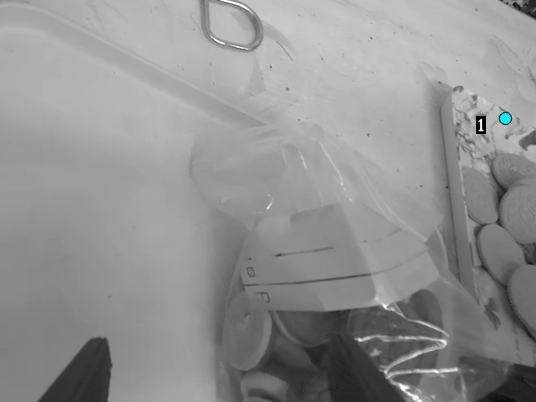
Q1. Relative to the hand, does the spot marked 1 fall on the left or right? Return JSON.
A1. {"value": "right"}

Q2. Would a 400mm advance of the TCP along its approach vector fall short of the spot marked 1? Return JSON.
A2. {"value": false}

